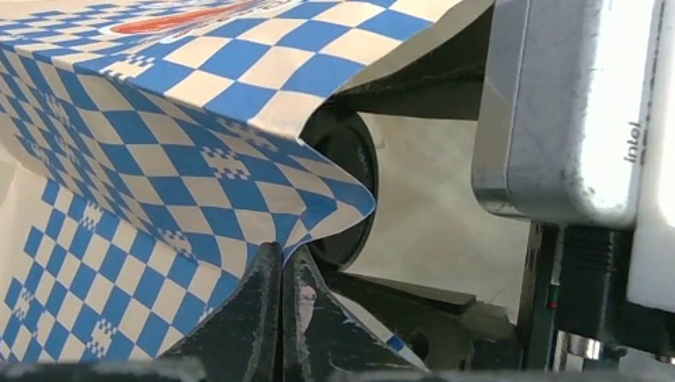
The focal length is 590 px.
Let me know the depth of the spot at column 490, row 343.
0.152 metres
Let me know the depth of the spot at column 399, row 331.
0.193 metres
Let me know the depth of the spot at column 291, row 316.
0.097 metres
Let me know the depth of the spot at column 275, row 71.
0.126 metres
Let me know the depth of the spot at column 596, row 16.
0.081 metres
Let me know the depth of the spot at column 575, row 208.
0.082 metres
